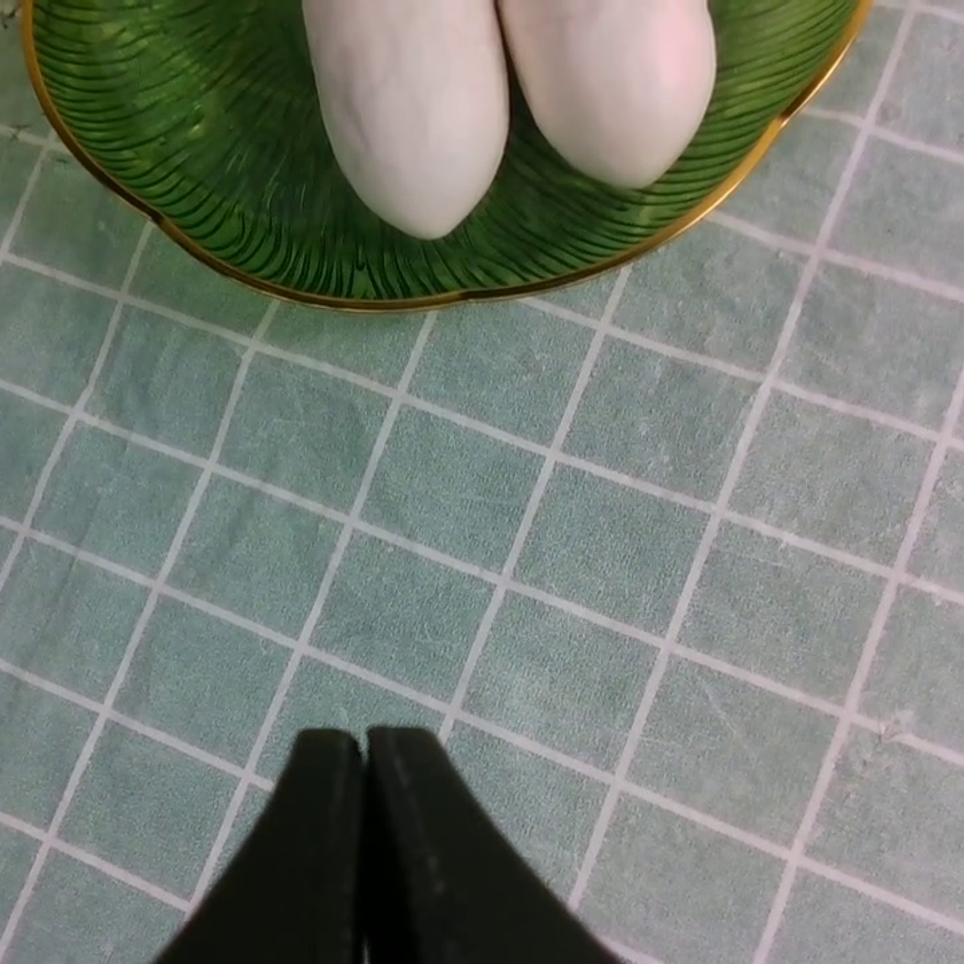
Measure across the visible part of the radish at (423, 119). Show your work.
Actual size ≈ 5.2 cm
Opposite edges: (323, 119), (508, 119)
Size in the image = 508 − 323 = 185 px
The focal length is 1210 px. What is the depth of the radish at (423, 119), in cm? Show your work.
Depth = focal length × actual size / size in the image = 1210 × 5.2 / 185 = 34.0 cm
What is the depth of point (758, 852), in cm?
32.1
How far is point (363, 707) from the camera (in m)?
0.35
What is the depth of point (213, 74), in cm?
39.3
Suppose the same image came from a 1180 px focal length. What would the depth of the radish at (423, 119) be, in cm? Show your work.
Depth = focal length × actual size / size in the image = 1180 × 5.2 / 185 = 33.2 cm
